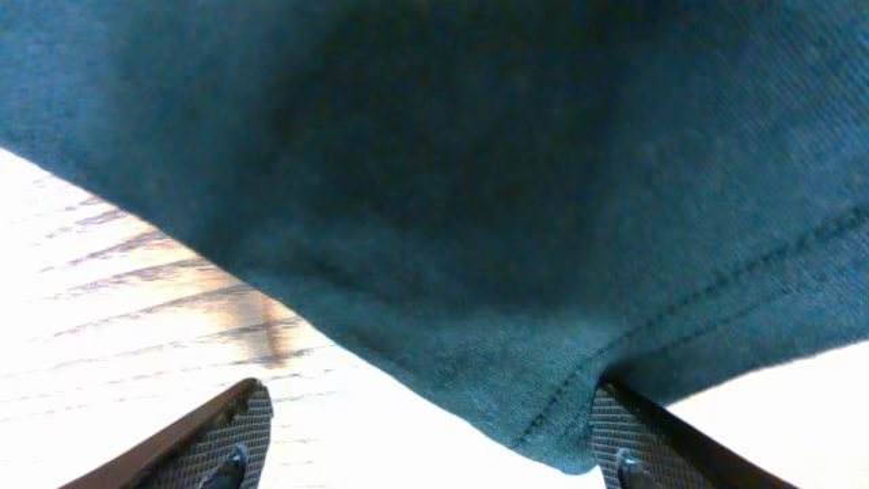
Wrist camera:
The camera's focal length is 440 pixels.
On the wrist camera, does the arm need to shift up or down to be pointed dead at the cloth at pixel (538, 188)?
Up.

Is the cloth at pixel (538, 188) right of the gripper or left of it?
Right.

